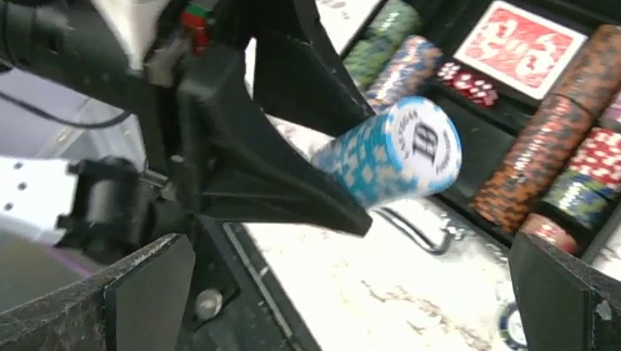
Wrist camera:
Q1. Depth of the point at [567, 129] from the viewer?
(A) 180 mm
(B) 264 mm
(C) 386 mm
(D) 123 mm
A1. C

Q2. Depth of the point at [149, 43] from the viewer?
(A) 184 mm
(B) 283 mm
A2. A

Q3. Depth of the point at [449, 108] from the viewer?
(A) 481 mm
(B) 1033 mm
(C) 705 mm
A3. A

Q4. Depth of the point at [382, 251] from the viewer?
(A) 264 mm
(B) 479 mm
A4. B

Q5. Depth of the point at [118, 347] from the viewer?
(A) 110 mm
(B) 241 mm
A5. A

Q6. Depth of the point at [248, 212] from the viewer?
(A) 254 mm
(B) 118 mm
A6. A

